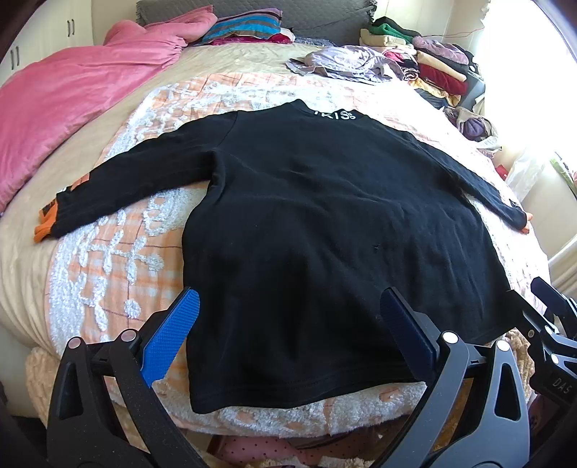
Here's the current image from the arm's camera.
Along the viewing direction, how far away is pixel (331,145)? Approx. 329 mm.
What's the straight distance from pixel (241,358) over to pixel (462,152)? Approx. 679 mm.
Estimate the distance between the camera and pixel (462,152). Approx. 448 mm.
please estimate depth for pixel (287,158) Approx. 297 mm.
Distance between pixel (166,147) and pixel (331,145) please Approx. 257 mm.
What's the length of the vector from pixel (287,158) to pixel (405,140)? Approx. 262 mm.
Does pixel (174,69) lie farther from the camera than pixel (405,140)? True or false? True.
